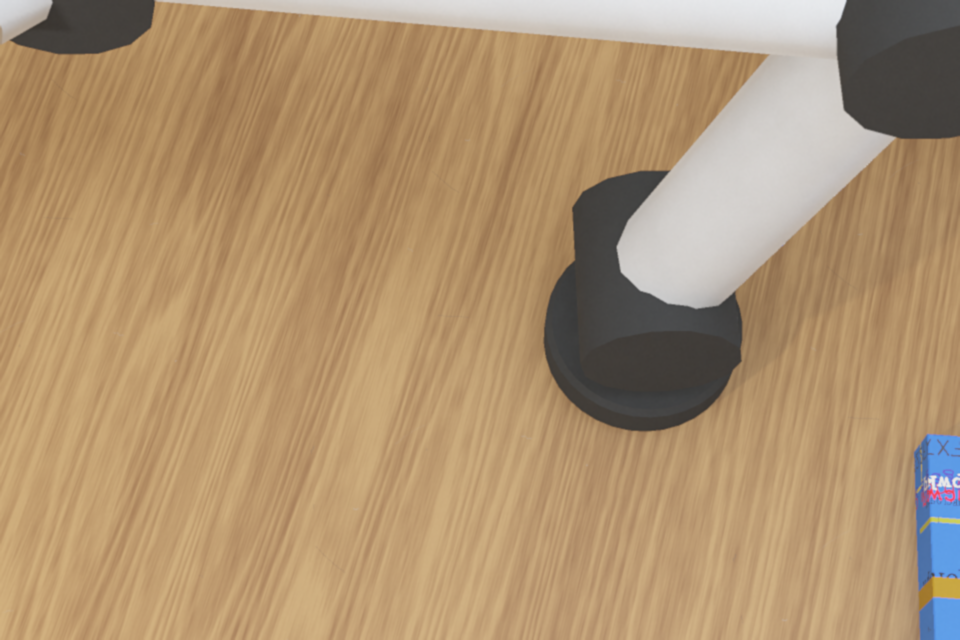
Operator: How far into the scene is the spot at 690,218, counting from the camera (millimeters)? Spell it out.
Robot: nine hundred ninety-four millimetres
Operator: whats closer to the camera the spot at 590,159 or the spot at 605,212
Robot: the spot at 605,212
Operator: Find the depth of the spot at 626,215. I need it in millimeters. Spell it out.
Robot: one thousand eighty-eight millimetres
